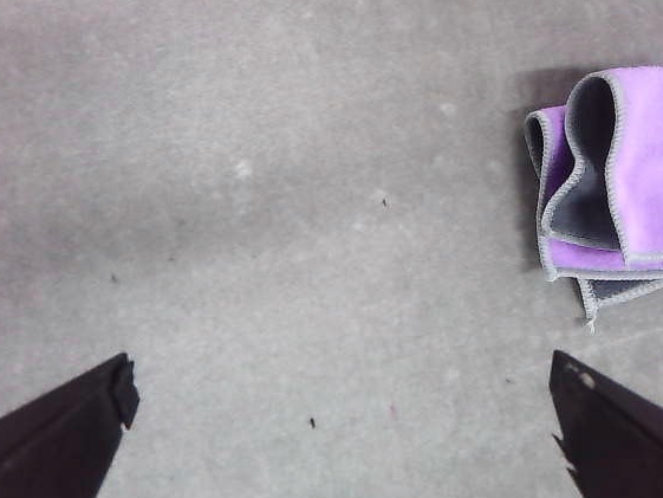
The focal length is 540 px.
Prompt: Taking 6 inches as the threshold, is the cloth at (622, 183) beyond it from the camera?
Response: yes

Prompt: For the log: distance between the spot at pixel (52, 314) and the cloth at (622, 183) in inches?
Response: approximately 11.9 inches

Prompt: What depth does the camera see the spot at pixel (52, 314) at in inches?
Response: approximately 10.5 inches

Prompt: distance the spot at pixel (339, 408) and the spot at pixel (266, 332)
Answer in inches.
Response: approximately 2.2 inches

Prompt: Could you tell me how far apart the spot at pixel (338, 98) and the spot at pixel (251, 84) really are in inches?
Response: approximately 2.0 inches

